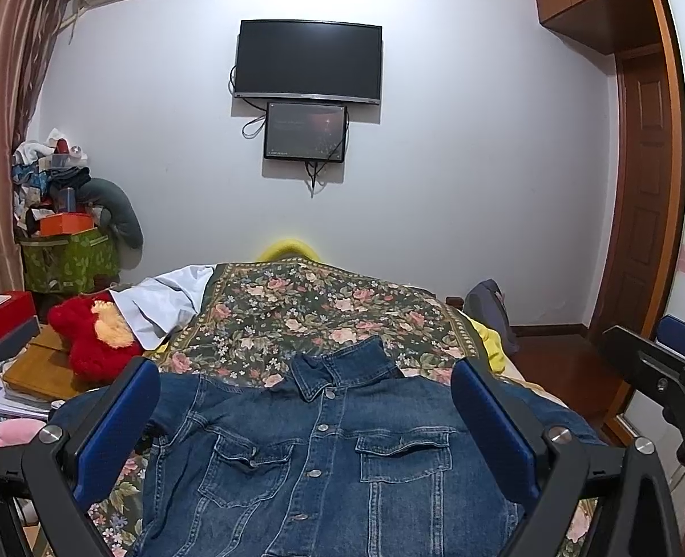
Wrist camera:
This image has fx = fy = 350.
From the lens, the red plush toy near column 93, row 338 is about 62.0 cm away.
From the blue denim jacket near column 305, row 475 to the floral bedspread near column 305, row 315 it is 56.0 cm.
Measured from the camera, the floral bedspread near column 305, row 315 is 95.3 cm away.
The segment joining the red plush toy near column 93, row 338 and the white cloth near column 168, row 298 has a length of 27.7 cm.
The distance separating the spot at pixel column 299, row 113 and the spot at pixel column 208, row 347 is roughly 130.3 cm.
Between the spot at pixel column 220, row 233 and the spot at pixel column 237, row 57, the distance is 94.7 cm.
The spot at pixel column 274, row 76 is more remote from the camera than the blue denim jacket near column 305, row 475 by 109.5 cm.
